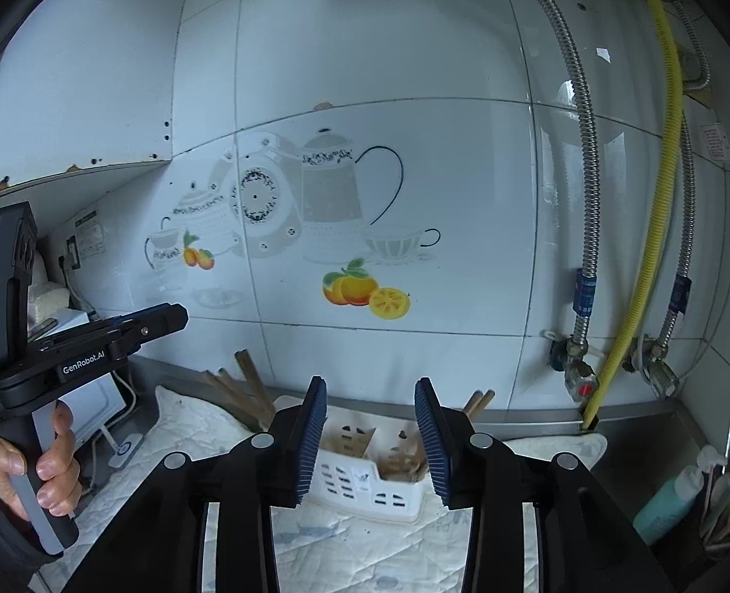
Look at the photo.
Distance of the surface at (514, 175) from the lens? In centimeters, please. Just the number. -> 24.8
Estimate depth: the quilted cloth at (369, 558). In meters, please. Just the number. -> 0.251
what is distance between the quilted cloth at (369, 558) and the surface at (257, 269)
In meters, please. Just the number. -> 0.385
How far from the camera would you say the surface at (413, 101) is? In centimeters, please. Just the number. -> 24.6
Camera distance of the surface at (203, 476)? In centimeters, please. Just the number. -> 6.3
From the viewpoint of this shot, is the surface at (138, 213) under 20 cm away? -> No
